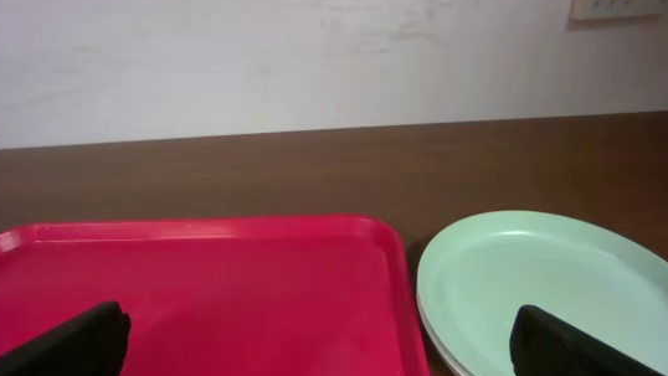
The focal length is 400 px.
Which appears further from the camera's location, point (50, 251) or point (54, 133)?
point (54, 133)

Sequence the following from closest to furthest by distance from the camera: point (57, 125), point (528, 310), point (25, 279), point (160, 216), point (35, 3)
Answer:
point (528, 310) → point (25, 279) → point (160, 216) → point (35, 3) → point (57, 125)

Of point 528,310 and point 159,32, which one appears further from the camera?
point 159,32

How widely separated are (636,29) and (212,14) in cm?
56.7

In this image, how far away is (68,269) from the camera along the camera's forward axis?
0.365 meters

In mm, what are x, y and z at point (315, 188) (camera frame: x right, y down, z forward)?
(-22, 0, 470)

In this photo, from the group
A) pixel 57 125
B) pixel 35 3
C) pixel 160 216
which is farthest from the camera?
pixel 57 125

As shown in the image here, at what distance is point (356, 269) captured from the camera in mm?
347

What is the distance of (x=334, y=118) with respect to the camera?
607 mm

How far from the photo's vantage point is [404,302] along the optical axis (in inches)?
11.83

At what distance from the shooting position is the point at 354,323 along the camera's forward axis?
11.80 inches

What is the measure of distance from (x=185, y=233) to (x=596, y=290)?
0.355m

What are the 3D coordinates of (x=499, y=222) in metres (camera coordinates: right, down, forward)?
(0.144, 0.030, 0.358)

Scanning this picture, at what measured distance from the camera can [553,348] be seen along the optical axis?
0.081 m

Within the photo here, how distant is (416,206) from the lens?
42.7 centimetres

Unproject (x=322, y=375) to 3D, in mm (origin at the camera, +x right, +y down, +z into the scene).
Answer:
(-8, 122, 265)

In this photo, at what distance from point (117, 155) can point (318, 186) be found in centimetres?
32.3

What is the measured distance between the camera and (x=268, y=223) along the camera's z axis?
0.389 meters

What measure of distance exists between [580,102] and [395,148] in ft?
0.959

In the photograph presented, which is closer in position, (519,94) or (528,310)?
(528,310)

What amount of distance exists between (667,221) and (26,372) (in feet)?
1.590

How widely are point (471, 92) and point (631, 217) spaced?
0.270m

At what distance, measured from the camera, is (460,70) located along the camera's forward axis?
57.1 centimetres
